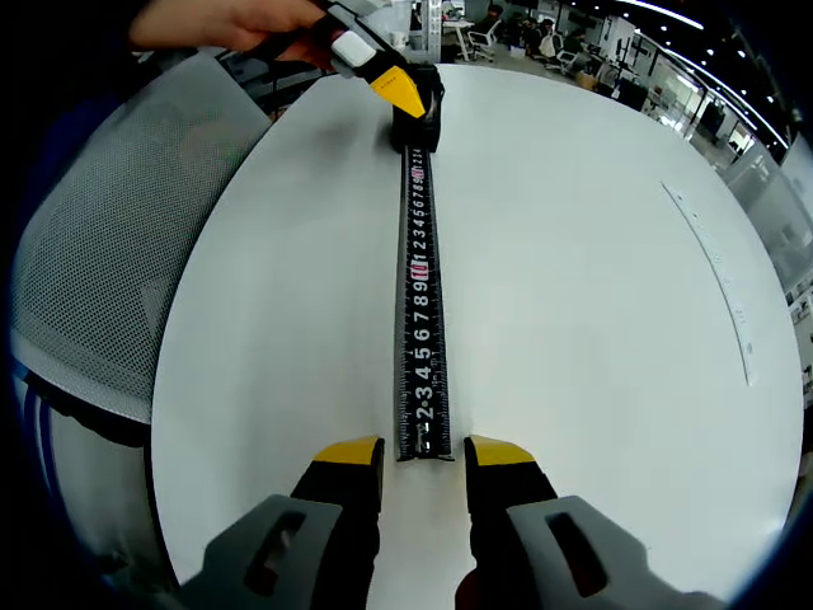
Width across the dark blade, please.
0.024 m.
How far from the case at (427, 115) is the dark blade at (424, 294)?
0.175 m.
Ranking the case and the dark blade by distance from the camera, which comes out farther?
The case.
